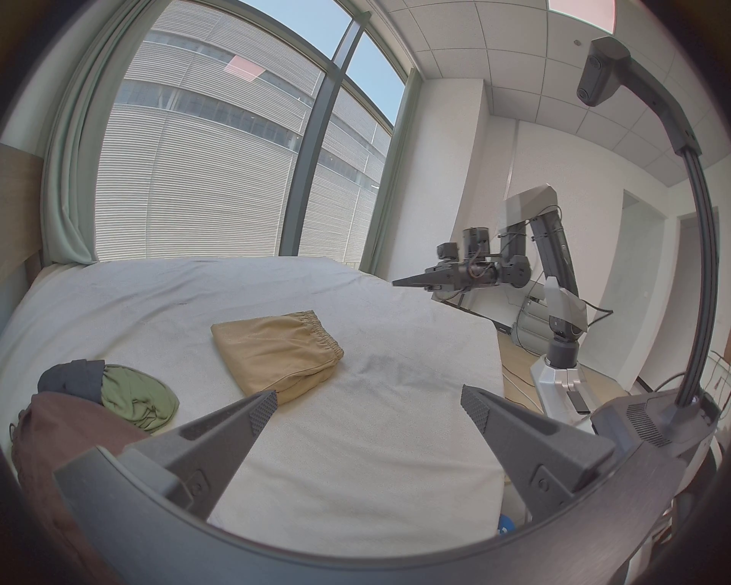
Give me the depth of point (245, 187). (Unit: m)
approx. 1.109 m

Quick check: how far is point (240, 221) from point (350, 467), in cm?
approx. 146.7 cm

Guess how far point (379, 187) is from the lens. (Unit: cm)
approx. 198.5 cm

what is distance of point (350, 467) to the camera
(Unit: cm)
approx. 22.3 cm

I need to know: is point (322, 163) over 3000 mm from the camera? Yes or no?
no

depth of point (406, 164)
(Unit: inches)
approx. 77.6 in

